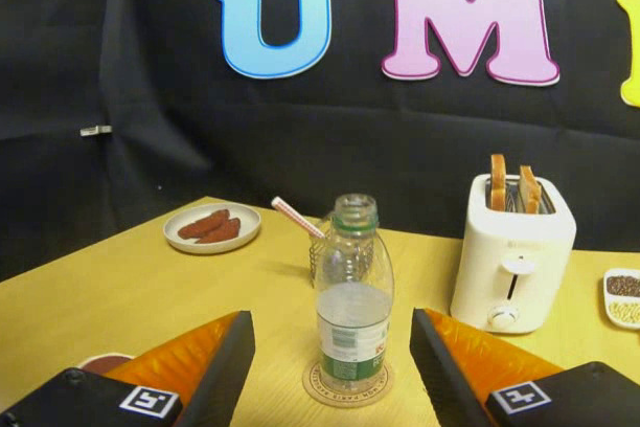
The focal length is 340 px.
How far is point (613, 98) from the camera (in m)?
0.47
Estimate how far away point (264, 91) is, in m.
0.77
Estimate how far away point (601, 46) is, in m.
0.45
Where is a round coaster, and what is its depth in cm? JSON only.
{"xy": [341, 400], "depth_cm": 25.2}
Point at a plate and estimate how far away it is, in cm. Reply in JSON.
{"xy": [238, 211], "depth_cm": 73.2}
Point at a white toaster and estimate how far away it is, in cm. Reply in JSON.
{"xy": [518, 243], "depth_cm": 28.9}
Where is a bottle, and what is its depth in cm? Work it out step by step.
Location: (355, 276)
Edge pixels: (316, 295), (394, 290)
Apparent size = sqrt((394 - 316)^2 + (295 - 290)^2) = 78 px
Physical size: about 5.4 cm
Distance from the camera = focal length * physical size / apparent size = 340 * 5.4 / 78 = 23.5 cm
